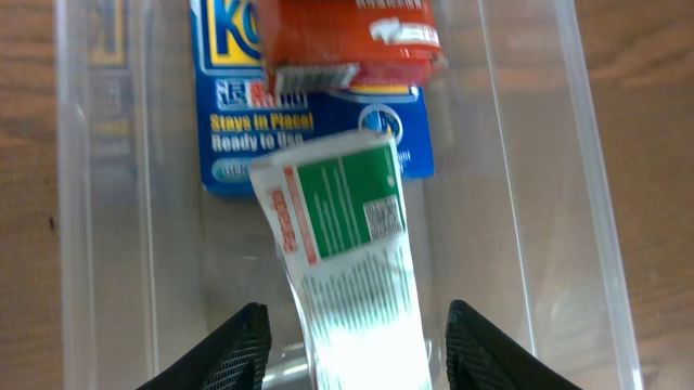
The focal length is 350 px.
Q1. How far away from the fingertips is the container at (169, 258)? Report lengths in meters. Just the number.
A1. 0.105

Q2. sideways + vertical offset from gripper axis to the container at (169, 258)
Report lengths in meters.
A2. 0.081 left and 0.025 down

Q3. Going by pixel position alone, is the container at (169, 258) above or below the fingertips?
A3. above

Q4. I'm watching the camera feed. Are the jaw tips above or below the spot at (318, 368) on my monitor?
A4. above

